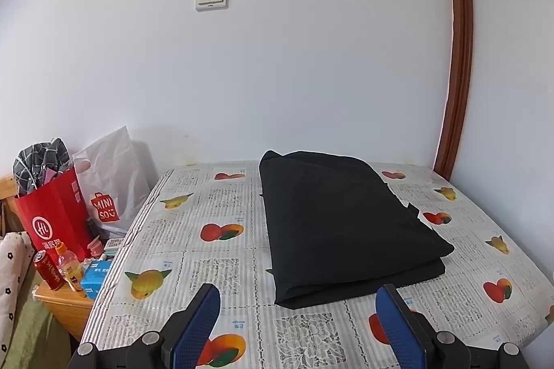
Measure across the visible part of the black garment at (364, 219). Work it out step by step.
True size ≈ 25.4 cm
Edge pixels: (267, 231), (418, 213)
Size in the image = √((418 - 267)² + (231 - 213)²) = 152 px
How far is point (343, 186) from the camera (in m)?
0.455
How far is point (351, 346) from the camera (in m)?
0.257
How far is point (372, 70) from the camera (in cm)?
60.6
